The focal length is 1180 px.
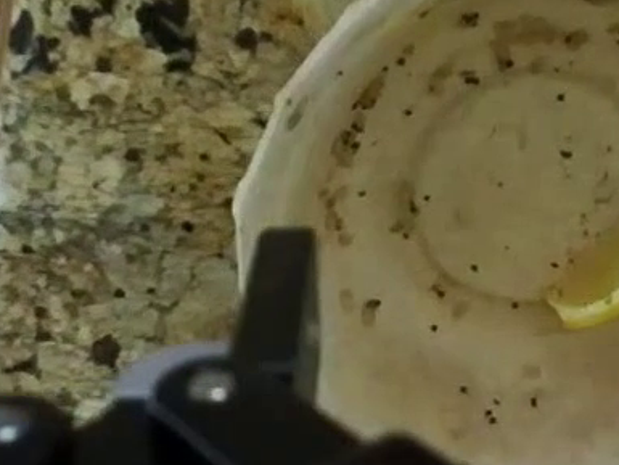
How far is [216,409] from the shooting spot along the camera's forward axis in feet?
0.37

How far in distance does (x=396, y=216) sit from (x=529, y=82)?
6.4cm

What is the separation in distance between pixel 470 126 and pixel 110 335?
141 millimetres

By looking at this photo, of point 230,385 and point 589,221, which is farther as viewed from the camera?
point 589,221

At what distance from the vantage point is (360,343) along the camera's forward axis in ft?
1.31

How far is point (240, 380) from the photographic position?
4.68 inches

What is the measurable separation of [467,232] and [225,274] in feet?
0.28

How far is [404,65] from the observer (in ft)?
1.22

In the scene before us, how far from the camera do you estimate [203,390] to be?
0.12 m

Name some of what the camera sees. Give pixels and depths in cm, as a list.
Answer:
- lemon wedge [618, 266]: 39.9 cm

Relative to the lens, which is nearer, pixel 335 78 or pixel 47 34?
pixel 335 78

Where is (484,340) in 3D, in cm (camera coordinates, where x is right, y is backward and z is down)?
(6.3, -42.0, 3.8)

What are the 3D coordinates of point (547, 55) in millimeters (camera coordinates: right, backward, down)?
(80, -386, -59)

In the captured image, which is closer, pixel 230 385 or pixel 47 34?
pixel 230 385

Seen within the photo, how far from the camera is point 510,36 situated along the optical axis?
1.251 feet

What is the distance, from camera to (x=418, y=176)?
0.40 m

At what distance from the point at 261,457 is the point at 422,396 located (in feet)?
1.00

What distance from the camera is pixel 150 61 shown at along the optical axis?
14.96 inches
